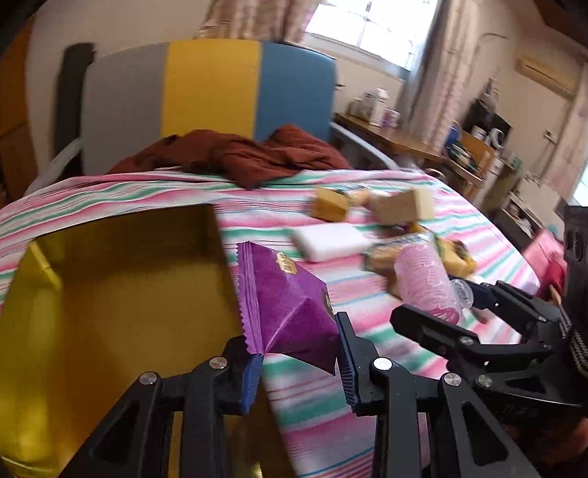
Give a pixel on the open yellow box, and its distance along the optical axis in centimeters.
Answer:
[106, 294], 19.4 centimeters

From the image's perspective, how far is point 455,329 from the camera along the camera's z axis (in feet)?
0.34

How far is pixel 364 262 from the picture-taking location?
0.31 m

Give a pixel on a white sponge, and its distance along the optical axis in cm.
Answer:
(329, 241), 30.2 cm

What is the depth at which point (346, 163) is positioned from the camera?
0.76 m

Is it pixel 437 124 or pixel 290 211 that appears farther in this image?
pixel 437 124

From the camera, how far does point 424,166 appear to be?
1262mm

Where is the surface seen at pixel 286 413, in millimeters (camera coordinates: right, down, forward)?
(-7, 135, 149)

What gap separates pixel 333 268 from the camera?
0.29 metres

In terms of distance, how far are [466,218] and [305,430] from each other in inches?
26.94

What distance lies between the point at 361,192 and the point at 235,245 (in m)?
0.28

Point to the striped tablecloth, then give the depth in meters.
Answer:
(323, 406), 0.157 meters

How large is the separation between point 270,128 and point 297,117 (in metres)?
0.13

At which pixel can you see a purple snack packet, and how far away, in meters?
(284,305), 0.090 meters

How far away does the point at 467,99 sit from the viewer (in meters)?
1.53

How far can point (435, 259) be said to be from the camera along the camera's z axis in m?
0.17

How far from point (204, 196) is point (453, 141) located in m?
2.11

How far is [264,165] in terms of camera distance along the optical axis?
1.407 ft

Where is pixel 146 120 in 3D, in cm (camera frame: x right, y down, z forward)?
(-56.4, -46.4, 69.8)

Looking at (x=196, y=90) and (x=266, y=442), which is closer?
(x=266, y=442)

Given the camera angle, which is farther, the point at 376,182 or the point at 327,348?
the point at 376,182
